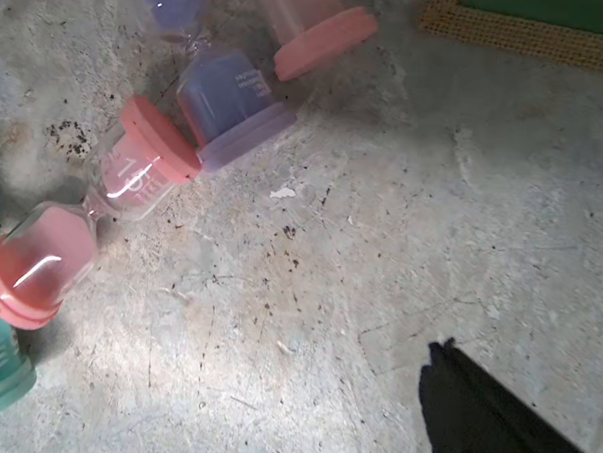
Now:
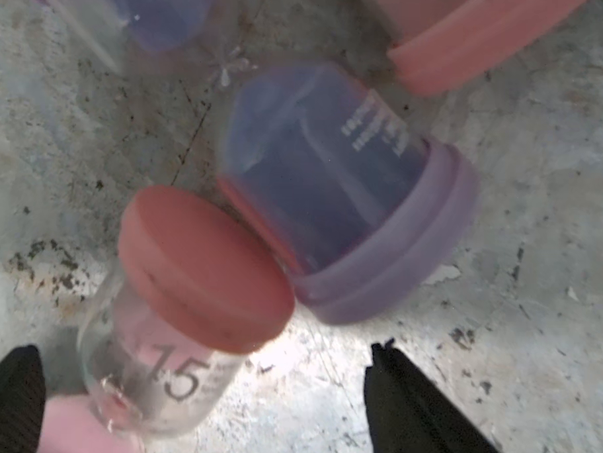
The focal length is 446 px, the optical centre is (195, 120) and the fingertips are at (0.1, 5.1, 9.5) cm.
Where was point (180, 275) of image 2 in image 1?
[148, 125]
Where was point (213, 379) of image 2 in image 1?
[152, 185]
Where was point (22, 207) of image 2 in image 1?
[63, 99]
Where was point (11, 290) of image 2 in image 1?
[42, 146]
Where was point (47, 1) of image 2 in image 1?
out of view
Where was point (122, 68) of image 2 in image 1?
[143, 34]
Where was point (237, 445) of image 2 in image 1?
[150, 269]
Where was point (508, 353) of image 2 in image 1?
[311, 246]
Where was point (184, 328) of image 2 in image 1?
[144, 149]
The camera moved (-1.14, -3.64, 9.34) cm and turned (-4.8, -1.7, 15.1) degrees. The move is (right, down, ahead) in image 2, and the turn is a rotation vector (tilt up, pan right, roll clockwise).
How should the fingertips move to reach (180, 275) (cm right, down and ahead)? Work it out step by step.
Match in image 1: (148, 125)
Lens distortion: small
With the camera's turn undone = (148, 125) rotated by (4.8, 1.7, -15.1) degrees = (159, 98)
Shift in y = 98 − 275 = -177 px
Pixels from centre = 98 − 120 = -22 px
Depth = (focal length × move down − pixels from centre × move ahead) ÷ shift = (446 × (-3.64) − (-22) × 9.34) ÷ (-177) = (-1623.44 − (-205.48)) ÷ (-177) = -1417.96 ÷ (-177) = 8.0 cm
Right of the camera ≈ -0.3 cm
Down from the camera ≈ 2.6 cm
Offset = (right, down, depth) − fingertips = (-0.3, 2.6, 8.0) − (0.1, 5.1, 9.5) = (-0.4, -2.5, -1.5) cm
Would the fingertips close on that exact spot? no
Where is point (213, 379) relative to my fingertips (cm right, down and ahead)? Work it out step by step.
Match in image 1: (152, 185)
Lens distortion: small
With the camera's turn undone = (152, 185) rotated by (4.8, 1.7, -15.1) degrees = (179, 155)
Shift in y = 155 − 379 = -224 px
Pixels from centre = 155 − 120 = 35 px
Depth = (focal length × move down − pixels from centre × move ahead) ÷ shift = (446 × (-3.64) − 35 × 9.34) ÷ (-224) = (-1623.44 − 326.9) ÷ (-224) = -1950.34 ÷ (-224) = 8.7 cm
Right of the camera ≈ 0.3 cm
Down from the camera ≈ 4.7 cm
Offset = (right, down, depth) − fingertips = (0.3, 4.7, 8.7) − (0.1, 5.1, 9.5) = (0.2, -0.4, -0.8) cm
Would the fingertips close on that exact spot? yes
